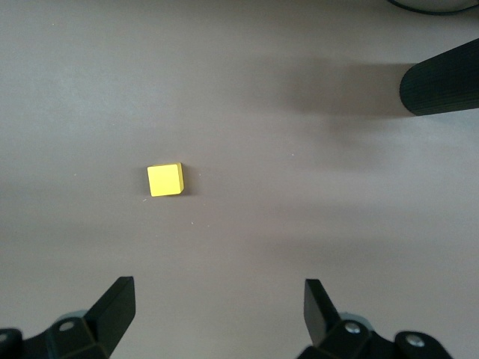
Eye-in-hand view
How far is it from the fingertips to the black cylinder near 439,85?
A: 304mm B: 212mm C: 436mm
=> C
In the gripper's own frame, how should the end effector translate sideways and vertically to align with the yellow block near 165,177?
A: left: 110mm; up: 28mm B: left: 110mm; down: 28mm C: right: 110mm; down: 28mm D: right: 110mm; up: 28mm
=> A
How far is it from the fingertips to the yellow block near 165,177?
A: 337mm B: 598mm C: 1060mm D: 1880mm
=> A
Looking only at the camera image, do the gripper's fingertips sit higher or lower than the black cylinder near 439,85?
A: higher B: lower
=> B
